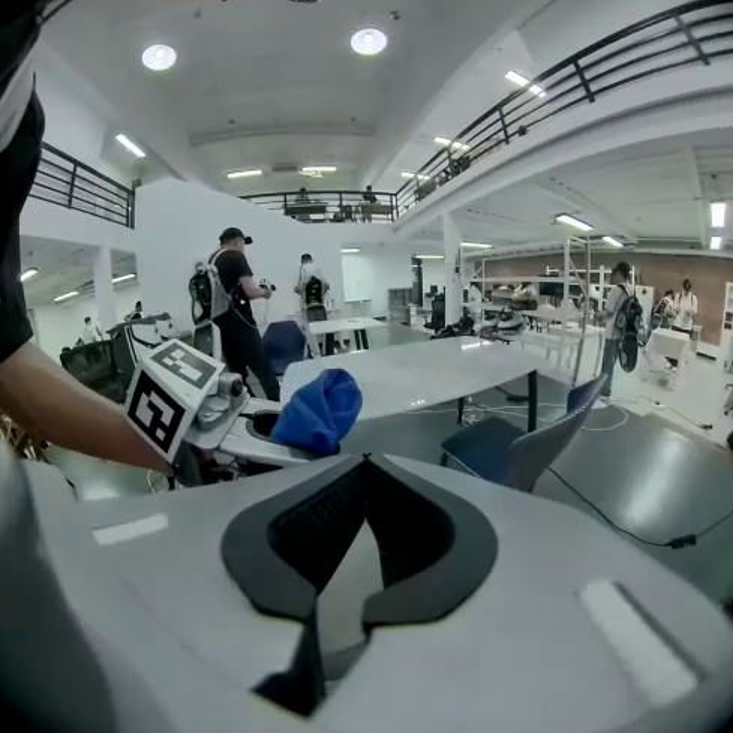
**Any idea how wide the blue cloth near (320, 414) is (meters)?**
0.057

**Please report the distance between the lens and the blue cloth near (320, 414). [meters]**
0.189

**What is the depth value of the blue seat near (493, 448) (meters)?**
0.798

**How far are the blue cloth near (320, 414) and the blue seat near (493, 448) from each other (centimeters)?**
88.0

